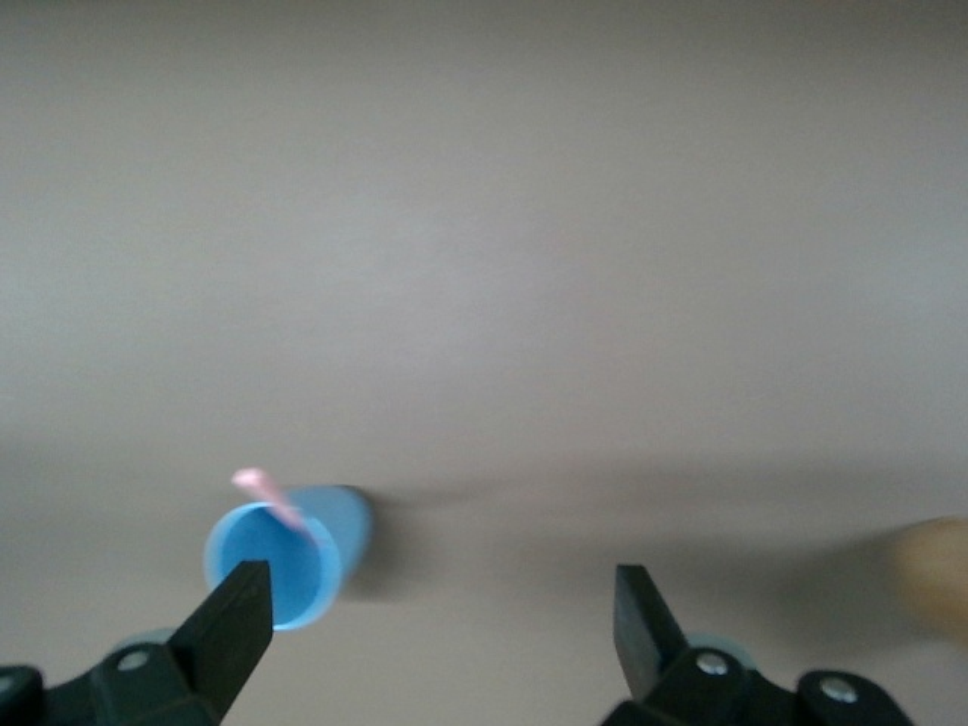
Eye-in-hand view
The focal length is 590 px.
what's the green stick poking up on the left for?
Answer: The stick there is pink, not green, and its purpose isn't clear from the photo.
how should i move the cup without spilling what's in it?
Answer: Grip it gently by the outer sides and keep it upright so the item inside doesn't fall out.
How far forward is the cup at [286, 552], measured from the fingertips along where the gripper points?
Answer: around 223 mm
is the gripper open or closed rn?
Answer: open
